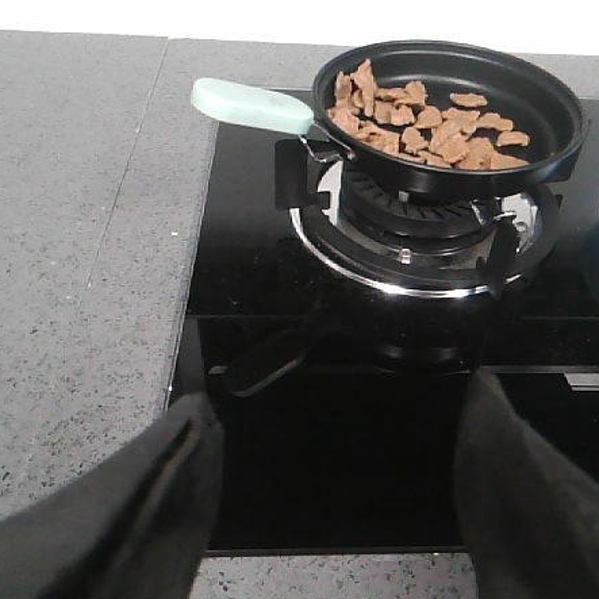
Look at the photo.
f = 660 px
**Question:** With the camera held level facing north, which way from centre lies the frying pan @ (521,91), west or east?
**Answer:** east

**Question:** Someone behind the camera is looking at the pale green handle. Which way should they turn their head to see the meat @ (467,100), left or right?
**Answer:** right

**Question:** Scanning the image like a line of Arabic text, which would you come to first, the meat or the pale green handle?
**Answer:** the meat

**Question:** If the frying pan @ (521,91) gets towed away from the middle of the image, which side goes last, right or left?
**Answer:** left

